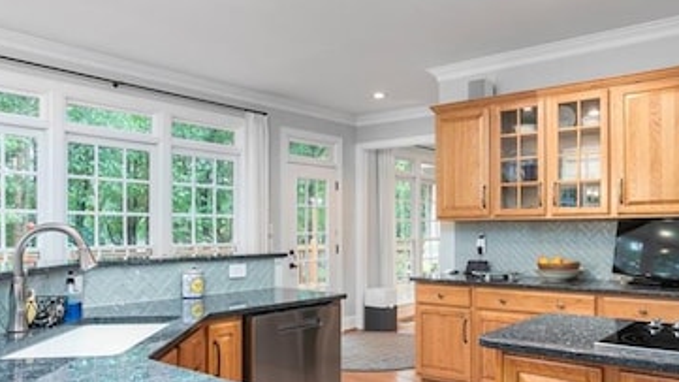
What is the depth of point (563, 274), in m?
4.123
